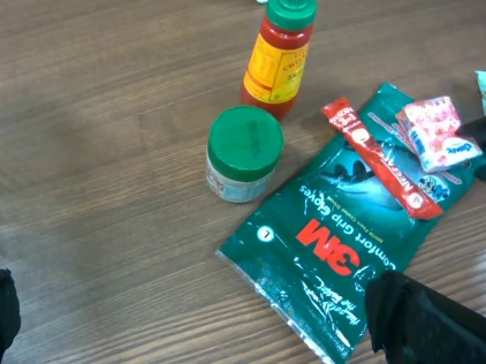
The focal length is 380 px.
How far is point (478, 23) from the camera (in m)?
0.502
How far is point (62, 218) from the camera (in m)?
0.381
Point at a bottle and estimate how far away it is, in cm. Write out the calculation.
Pixel: (272, 77)
Edges: (259, 32), (306, 47)
Size in the image = sqrt((306 - 259)^2 + (47 - 32)^2) = 49 px
Real size ≈ 4.4 cm
Depth = focal length * real size / size in the image = 380 * 4.4 / 49 = 34.1 cm
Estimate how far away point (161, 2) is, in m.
0.521
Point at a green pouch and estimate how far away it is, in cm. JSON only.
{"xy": [328, 233], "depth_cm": 35.8}
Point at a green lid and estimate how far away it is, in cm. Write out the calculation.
Pixel: (247, 138)
Edges: (235, 180), (254, 108)
Size in the image = sqrt((254 - 235)^2 + (180 - 108)^2) = 74 px
Real size ≈ 6.8 cm
Depth = focal length * real size / size in the image = 380 * 6.8 / 74 = 34.9 cm
